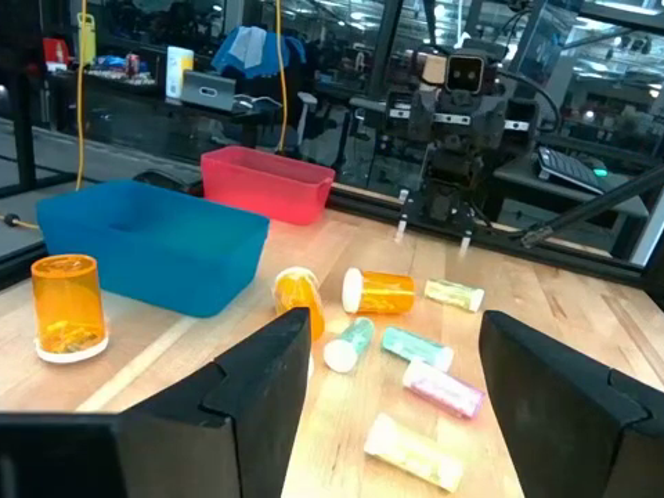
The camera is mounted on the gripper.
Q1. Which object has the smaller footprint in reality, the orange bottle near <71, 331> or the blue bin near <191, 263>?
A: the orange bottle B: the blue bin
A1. A

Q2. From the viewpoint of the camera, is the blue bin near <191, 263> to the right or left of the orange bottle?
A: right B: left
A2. A

